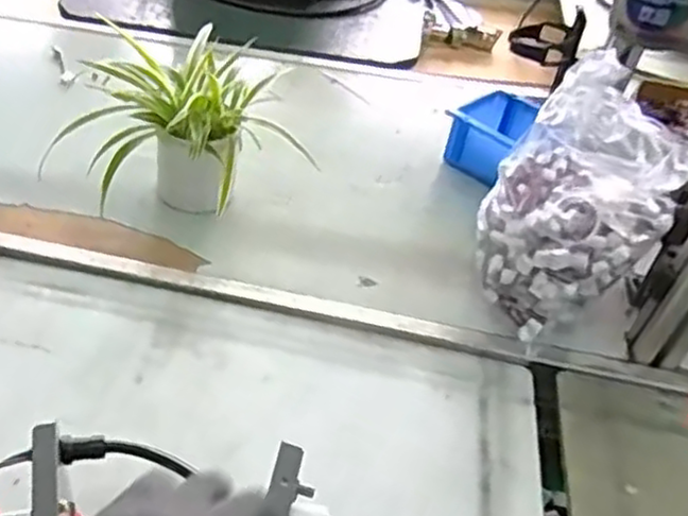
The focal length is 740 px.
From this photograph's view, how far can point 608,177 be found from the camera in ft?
2.448

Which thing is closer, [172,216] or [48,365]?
[48,365]

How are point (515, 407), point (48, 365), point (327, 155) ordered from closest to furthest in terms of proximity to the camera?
point (48, 365) < point (515, 407) < point (327, 155)

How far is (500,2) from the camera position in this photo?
1.569 metres

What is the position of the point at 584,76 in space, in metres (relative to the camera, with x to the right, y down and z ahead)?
(0.217, -0.169, 0.758)

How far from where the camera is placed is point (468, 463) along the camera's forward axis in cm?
66.4

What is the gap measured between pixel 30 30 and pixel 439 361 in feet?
2.645

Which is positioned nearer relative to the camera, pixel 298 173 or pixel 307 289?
pixel 307 289

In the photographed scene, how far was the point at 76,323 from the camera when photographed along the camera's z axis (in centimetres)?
69.4

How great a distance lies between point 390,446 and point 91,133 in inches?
17.53

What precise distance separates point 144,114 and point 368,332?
13.11 inches

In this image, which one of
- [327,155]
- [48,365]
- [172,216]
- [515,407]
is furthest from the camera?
[327,155]

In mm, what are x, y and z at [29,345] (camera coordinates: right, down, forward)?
(-297, 83, 660)

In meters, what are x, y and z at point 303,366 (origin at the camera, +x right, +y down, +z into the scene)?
(-0.041, 0.102, 0.696)

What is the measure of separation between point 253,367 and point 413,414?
0.490 ft

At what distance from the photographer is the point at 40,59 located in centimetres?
104.7

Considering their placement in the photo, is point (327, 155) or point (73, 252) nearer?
point (73, 252)

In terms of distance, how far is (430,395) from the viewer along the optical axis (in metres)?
0.707

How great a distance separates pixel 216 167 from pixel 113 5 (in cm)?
53.8

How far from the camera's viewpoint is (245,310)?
72.7cm

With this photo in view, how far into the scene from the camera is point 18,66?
3.401 ft

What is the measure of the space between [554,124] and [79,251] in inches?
19.43

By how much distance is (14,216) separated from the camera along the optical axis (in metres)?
0.777
